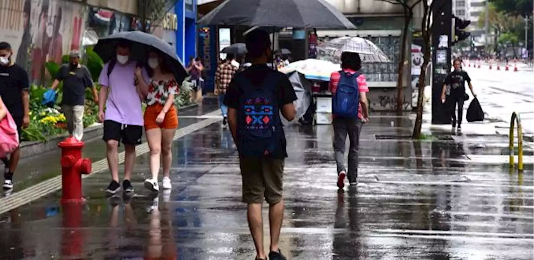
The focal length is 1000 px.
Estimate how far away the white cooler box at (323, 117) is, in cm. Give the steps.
Endpoints: (315, 118), (332, 118)
Physical size ≈ 37.8 cm
Apparent size = 332 − 315 = 17 px
Depth = focal length × physical size / apparent size = 1000 × 37.8 / 17 = 2223.5 cm
